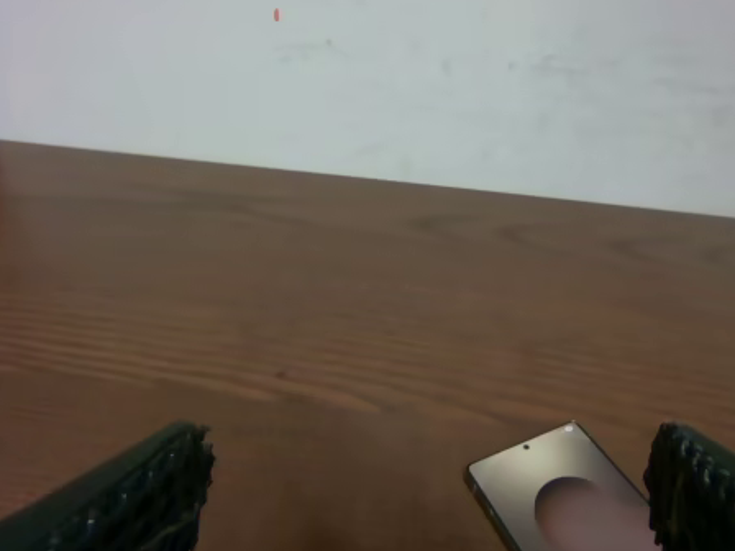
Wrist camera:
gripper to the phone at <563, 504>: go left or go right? Right
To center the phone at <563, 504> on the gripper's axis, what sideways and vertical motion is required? Right by 0.067 m, then down by 0.157 m
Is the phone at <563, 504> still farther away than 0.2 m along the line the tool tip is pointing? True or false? False
